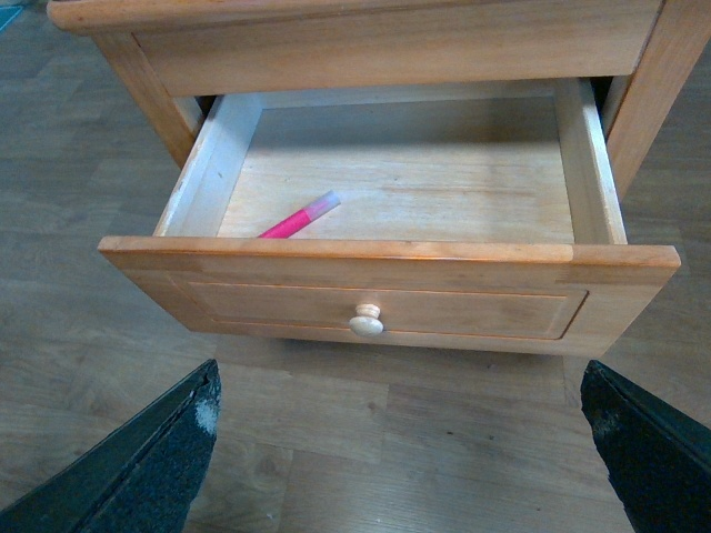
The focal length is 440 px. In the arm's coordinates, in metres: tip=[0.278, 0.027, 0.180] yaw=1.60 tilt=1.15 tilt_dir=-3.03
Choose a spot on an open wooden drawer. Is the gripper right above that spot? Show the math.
Open wooden drawer: at (389, 283)
Where the gripper would land: below the picture
Gap right in the picture ≈ -0.012 m
Gap up in the picture ≈ 0.124 m
Picture right, in the arm's axes = (cos(yaw), sin(yaw)) = (cos(1.60), sin(1.60)) = (-0.029, 1.000)
Picture up, in the arm's axes = (-sin(yaw), cos(yaw)) = (-1.000, -0.029)
Move = gap right × picture right + gap up × picture up = -0.012 × (-0.029, 1.000) + 0.124 × (-1.000, -0.029) = (-0.124, -0.016) m
Goal = tip + move = (0.278, 0.027) + (-0.124, -0.016) = (0.154, 0.011) m
Length of the move = √((-0.124)² + (-0.016)²) = 0.125 m
Lined up (within 0.02 m)? 0.125 ≥ 0.02, so no
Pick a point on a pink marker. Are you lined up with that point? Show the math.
Pink marker: at (301, 217)
Where the gripper would land: below the picture
Gap right in the picture ≈ -0.098 m
Gap up in the picture ≈ 0.245 m
Picture right, in the arm's axes = (cos(yaw), sin(yaw)) = (cos(1.60), sin(1.60)) = (-0.029, 1.000)
Picture up, in the arm's axes = (-sin(yaw), cos(yaw)) = (-1.000, -0.029)
Move = gap right × picture right + gap up × picture up = -0.098 × (-0.029, 1.000) + 0.245 × (-1.000, -0.029) = (-0.242, -0.105) m
Goal = tip + move = (0.278, 0.027) + (-0.242, -0.105) = (0.036, -0.078) m
Length of the move = √((-0.242)² + (-0.105)²) = 0.264 m
Lined up (within 0.02 m)? 0.264 ≥ 0.02, so no
